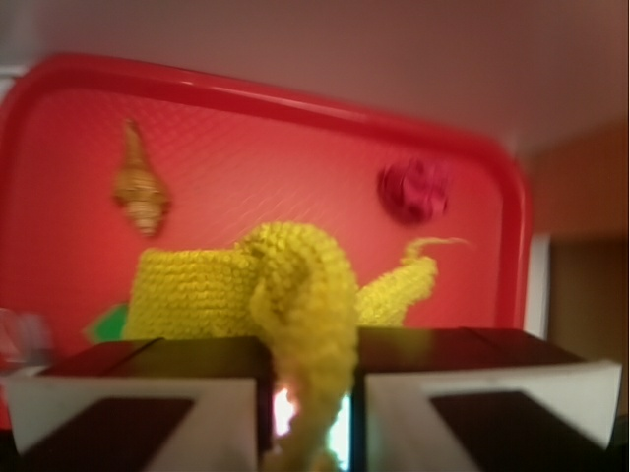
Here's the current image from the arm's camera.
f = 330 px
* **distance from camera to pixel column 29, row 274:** 20.8 cm.
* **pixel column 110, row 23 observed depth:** 18.5 cm.
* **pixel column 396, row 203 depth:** 23.5 cm.
